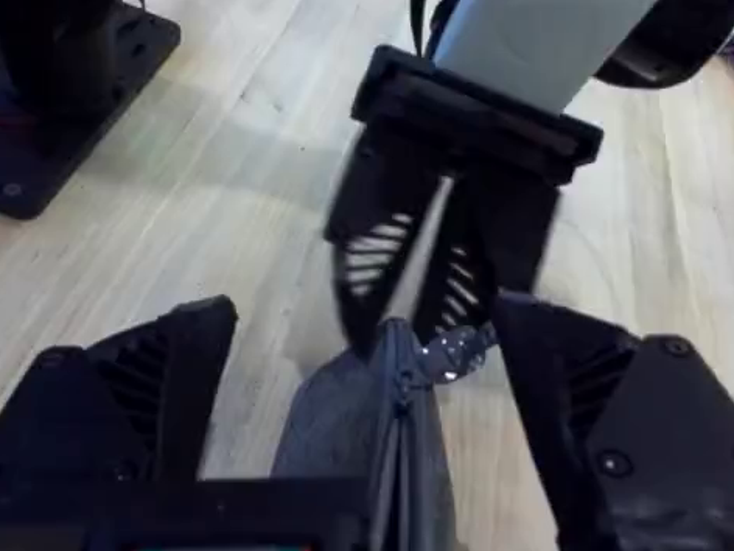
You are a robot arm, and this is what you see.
Am I right that the point at (x=38, y=470) is closer to the camera than the point at (x=546, y=293), or not? -> Yep.
Figure out whether the point at (x=529, y=274) or the point at (x=128, y=112) is nearer the camera. -> The point at (x=529, y=274).
What's the camera depth reading for the point at (x=557, y=238)? -> 42.4 cm.
What's the as-the-crow-flies distance from the point at (x=546, y=293) to the point at (x=720, y=94)? -> 41.8 cm.
How far away from the viewer does the point at (x=660, y=274) sit? -> 43.4 cm.
